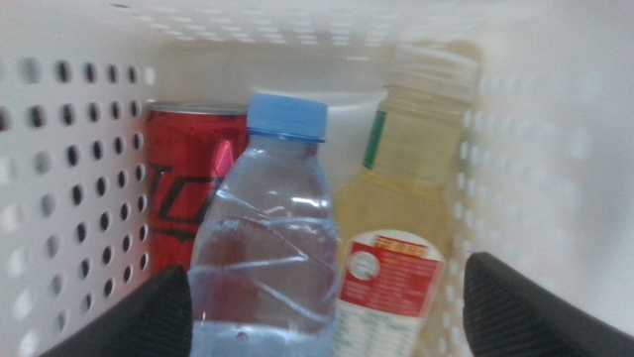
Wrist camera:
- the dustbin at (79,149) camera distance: 0.20 m.
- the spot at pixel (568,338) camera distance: 0.08 m.
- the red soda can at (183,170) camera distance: 0.23 m.
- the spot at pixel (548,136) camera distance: 0.22 m.
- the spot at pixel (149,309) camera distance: 0.09 m.
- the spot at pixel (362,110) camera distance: 0.25 m.
